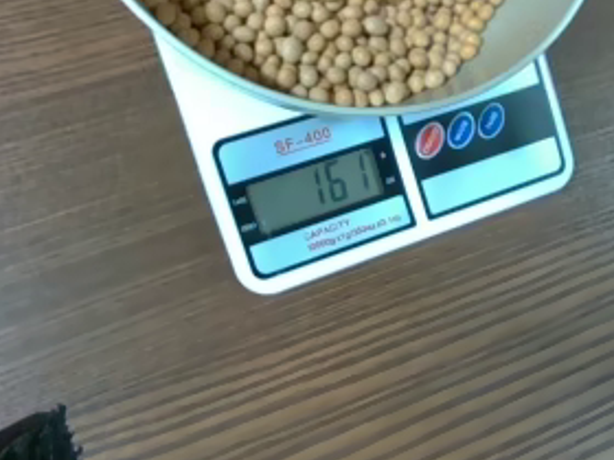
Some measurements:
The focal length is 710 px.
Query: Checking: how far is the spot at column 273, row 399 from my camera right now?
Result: Around 29.3 centimeters.
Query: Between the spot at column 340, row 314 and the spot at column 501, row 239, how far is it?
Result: Around 7.8 centimeters.
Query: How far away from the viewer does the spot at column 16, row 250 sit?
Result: Around 28.6 centimeters.
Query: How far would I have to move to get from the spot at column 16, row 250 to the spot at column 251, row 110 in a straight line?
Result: Around 10.1 centimeters.
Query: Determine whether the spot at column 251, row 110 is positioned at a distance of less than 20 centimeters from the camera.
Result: No.
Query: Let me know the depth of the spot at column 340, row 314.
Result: Around 29.9 centimeters.
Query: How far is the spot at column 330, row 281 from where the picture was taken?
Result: Around 29.9 centimeters.
